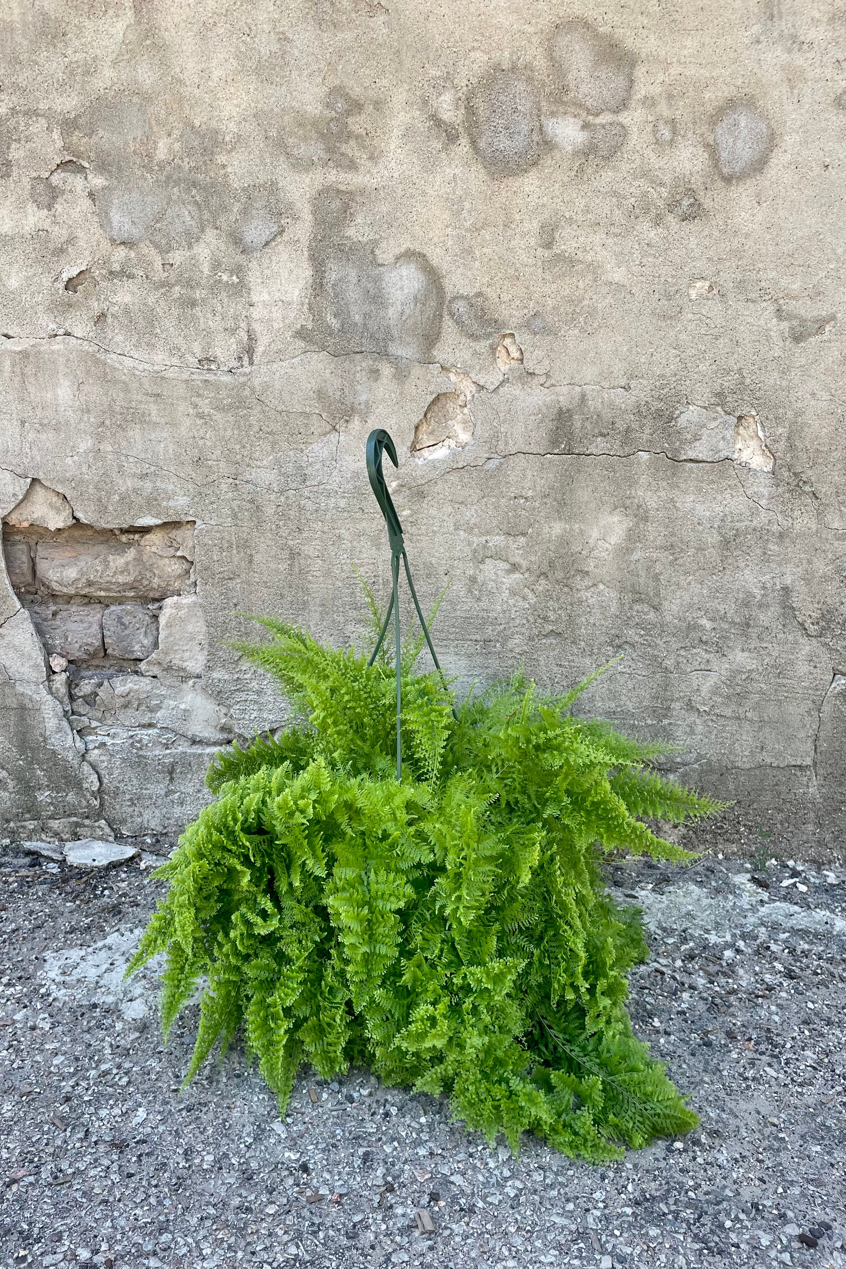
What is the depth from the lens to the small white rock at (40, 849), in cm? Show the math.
Opposite edges: (22, 846), (63, 852)
Actual size parallel to the image plane ≈ 15.9 cm
Size in pixels = √((63 − 22)² + (852 − 846)²) = 41 px
Focal length ≈ 880 px
Depth = focal length × actual size ÷ size in pixels = 880 × 15.9 ÷ 41 = 341.3 cm
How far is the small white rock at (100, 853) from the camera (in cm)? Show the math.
Opposite edges: (64, 846), (136, 854)
Actual size parallel to the image plane ≈ 27.5 cm
Size in pixels = √((136 − 64)² + (854 − 846)²) = 72 px
Depth = focal length × actual size ÷ size in pixels = 880 × 27.5 ÷ 72 = 336.1 cm
